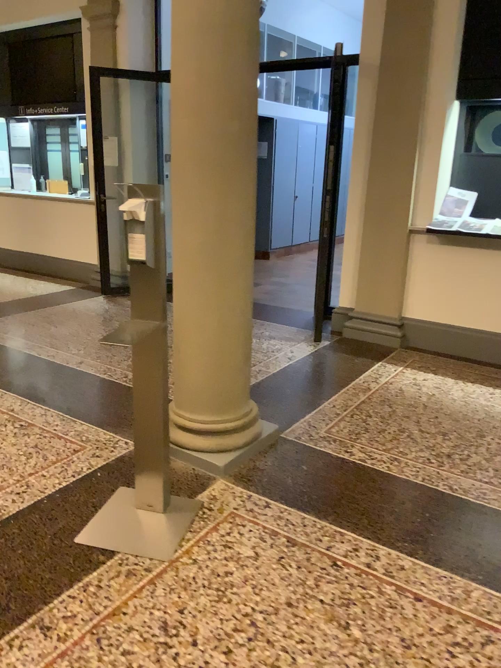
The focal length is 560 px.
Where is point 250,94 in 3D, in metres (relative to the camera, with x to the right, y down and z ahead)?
(0.00, -0.97, 2.34)

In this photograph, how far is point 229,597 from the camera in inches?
75.0

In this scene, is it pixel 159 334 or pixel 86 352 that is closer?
pixel 159 334

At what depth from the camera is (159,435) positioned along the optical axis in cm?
226

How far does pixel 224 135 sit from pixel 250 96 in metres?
0.19

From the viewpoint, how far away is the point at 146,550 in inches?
83.6

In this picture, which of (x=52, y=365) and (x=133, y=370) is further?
(x=52, y=365)

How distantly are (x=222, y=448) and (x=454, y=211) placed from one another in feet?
9.68

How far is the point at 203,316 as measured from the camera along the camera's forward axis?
2.61 metres

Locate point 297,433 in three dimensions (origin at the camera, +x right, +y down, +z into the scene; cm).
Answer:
(26, 59, 307)

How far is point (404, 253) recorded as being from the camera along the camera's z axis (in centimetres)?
455

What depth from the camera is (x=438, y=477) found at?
2670mm

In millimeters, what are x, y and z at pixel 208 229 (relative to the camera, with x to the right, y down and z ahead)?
(-181, -432, 2486)

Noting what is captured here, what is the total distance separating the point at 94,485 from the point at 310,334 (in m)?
2.64

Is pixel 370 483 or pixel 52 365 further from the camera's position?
pixel 52 365

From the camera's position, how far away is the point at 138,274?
6.72ft

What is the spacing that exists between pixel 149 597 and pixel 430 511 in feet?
4.07

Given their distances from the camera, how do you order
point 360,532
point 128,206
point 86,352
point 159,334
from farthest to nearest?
1. point 86,352
2. point 360,532
3. point 159,334
4. point 128,206

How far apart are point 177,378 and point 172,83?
133 cm

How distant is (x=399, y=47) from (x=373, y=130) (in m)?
0.61

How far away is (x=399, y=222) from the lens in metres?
4.49

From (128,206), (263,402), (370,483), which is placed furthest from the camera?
(263,402)

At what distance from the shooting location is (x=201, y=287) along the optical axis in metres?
2.58
